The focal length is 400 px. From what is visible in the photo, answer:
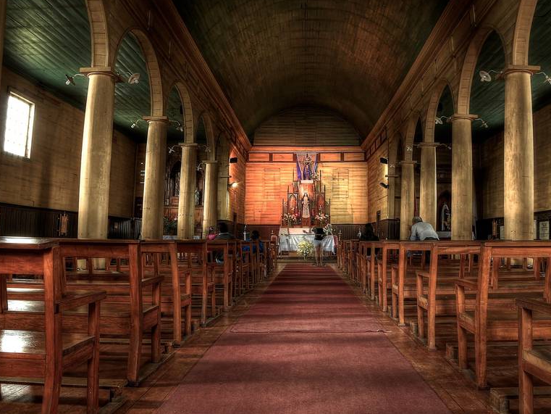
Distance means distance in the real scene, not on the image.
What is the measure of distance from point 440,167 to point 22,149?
1662 centimetres

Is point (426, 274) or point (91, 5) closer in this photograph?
point (426, 274)

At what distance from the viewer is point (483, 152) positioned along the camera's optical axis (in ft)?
60.2

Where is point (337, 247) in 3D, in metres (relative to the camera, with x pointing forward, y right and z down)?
(15.03, 2.31, 1.51)

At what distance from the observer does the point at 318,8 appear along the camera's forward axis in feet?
41.0

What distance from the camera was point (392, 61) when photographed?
12935mm

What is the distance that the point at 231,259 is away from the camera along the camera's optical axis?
5.52 metres

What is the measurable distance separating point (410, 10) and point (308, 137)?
40.2 feet

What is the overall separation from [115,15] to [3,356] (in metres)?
7.06

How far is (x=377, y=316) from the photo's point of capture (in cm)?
460

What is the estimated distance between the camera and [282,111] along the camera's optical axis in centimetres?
2244

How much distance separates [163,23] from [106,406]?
9.19 m

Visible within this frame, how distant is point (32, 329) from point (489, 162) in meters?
19.2

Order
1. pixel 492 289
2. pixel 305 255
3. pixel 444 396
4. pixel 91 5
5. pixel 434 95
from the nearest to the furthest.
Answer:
pixel 444 396 → pixel 492 289 → pixel 91 5 → pixel 434 95 → pixel 305 255

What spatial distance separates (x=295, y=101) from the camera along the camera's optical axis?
21.5 m

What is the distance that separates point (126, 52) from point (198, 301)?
26.9 ft

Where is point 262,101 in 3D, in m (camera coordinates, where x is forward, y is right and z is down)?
(19.47, -0.62, -5.07)

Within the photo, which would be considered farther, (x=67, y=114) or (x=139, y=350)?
(x=67, y=114)

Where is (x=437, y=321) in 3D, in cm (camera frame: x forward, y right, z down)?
(424, 173, 122)

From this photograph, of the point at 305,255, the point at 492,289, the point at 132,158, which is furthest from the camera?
the point at 132,158

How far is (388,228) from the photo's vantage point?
16003mm

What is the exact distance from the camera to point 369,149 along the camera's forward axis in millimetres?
20673

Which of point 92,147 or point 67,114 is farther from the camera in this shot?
point 67,114
